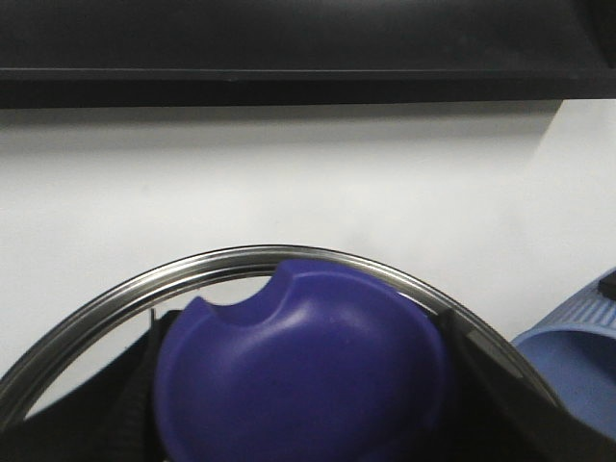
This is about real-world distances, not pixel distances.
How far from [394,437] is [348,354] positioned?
0.017 metres

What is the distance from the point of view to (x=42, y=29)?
26.4 centimetres

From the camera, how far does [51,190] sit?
0.344 metres

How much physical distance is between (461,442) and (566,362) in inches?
7.84

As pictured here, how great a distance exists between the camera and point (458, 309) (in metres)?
0.199

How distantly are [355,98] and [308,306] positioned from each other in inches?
9.39

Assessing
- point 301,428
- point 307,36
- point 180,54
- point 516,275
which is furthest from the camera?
point 516,275

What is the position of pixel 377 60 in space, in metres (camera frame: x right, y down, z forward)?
(0.046, -0.100, 0.315)

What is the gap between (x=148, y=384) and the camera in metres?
0.079

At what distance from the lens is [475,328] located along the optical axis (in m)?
0.184

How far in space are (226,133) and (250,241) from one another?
97 millimetres

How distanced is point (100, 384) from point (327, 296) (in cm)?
4.5

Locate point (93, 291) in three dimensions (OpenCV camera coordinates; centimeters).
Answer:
(-17.2, 6.4, 38.3)

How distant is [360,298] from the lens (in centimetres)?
10.0

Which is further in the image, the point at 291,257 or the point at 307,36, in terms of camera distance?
the point at 307,36

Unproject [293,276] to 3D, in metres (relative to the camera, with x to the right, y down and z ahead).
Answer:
(-0.003, 0.013, 0.098)

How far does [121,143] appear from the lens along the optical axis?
0.345 m

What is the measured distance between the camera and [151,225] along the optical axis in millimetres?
376

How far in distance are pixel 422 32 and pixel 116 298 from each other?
0.869ft

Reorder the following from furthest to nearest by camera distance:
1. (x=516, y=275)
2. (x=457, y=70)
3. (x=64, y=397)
(x=516, y=275) > (x=457, y=70) > (x=64, y=397)

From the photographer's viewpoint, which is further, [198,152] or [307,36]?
[198,152]

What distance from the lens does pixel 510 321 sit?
536 millimetres

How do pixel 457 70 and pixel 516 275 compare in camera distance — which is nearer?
pixel 457 70
